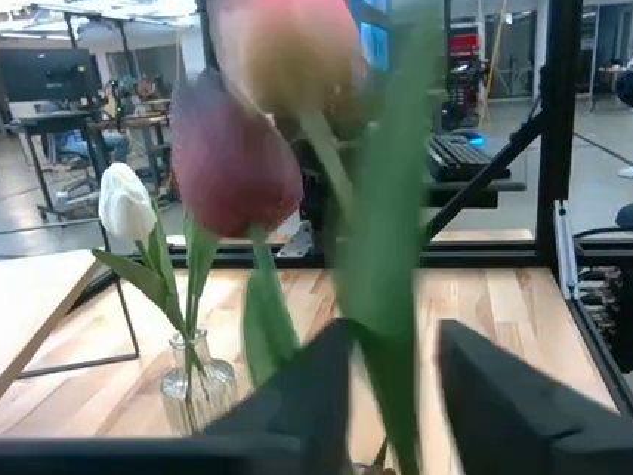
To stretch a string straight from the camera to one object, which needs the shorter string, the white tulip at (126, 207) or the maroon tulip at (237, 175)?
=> the maroon tulip
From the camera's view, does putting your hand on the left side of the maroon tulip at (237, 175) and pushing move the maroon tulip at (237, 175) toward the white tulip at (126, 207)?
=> no
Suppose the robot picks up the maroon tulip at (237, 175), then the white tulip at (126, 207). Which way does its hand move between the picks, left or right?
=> left
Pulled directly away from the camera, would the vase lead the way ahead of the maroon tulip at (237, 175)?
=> yes
